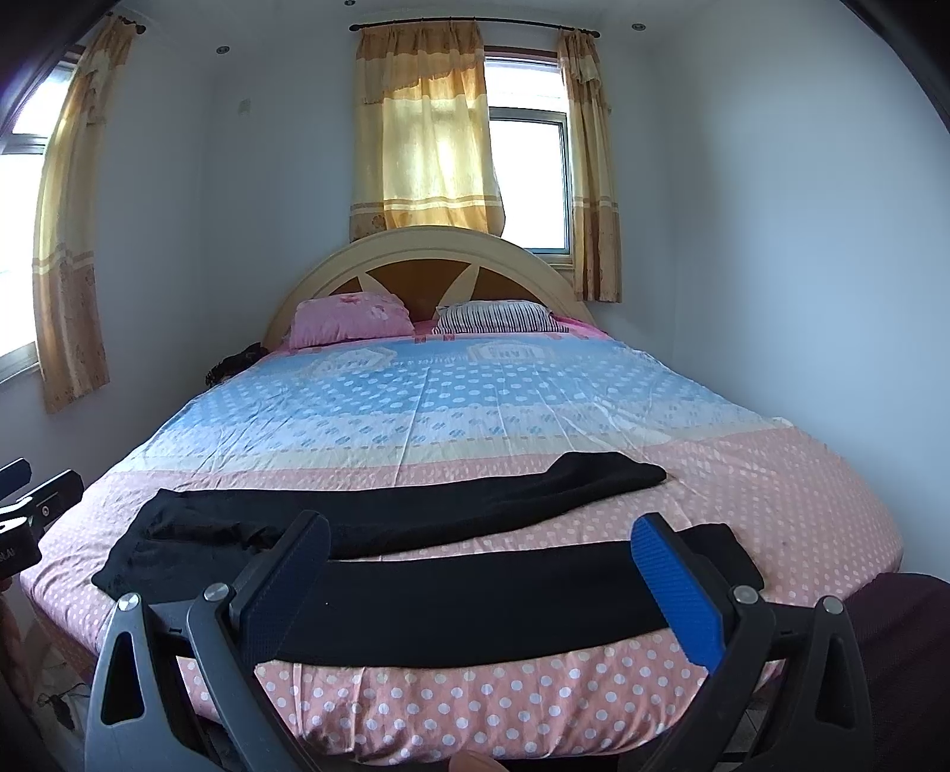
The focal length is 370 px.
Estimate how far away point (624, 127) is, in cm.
167.6
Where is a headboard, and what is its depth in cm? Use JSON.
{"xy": [433, 266], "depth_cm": 189.7}
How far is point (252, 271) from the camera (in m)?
1.81
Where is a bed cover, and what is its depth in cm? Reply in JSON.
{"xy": [401, 411], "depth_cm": 82.7}
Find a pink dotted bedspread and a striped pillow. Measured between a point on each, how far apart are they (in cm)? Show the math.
Pink dotted bedspread: at (711, 483), depth ≈ 46.6 cm
Striped pillow: at (476, 315), depth ≈ 173.7 cm
Offset in the image plane ≈ 67.6 cm
Depth offset = 173.7 - 46.6 = 127.1 cm
Total distance = sqrt(offset in the image plane^2 + depth offset^2) = sqrt(67.6^2 + 127.1^2) = 144.0 cm
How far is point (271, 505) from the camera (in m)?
0.48
